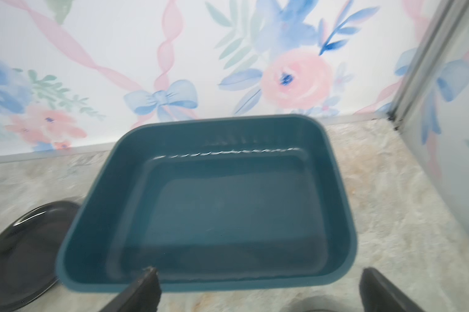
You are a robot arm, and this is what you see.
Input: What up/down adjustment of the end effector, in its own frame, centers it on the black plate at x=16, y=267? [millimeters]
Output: Shift 182 millimeters down.
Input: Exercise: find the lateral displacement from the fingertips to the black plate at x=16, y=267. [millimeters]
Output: Around 367 millimeters to the left.
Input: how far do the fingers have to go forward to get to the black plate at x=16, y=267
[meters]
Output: Close to 0.144 meters.
